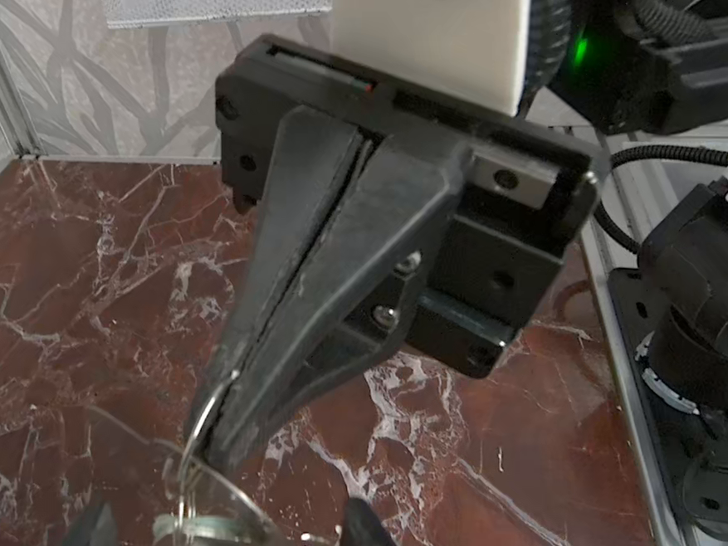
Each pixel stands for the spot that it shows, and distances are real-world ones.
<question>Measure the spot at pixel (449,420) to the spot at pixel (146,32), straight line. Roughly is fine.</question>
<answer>It comes to 54 centimeters.</answer>
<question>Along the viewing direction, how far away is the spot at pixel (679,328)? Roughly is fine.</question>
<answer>44 centimeters, roughly.</answer>
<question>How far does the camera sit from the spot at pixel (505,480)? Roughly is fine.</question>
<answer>I'd say 44 centimeters.</answer>
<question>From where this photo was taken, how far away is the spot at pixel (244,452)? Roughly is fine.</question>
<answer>It's about 12 centimeters away.</answer>
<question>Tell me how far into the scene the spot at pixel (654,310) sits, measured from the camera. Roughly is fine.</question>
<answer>It's 52 centimeters away.</answer>
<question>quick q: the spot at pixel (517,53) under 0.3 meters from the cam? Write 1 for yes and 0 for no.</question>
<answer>1</answer>
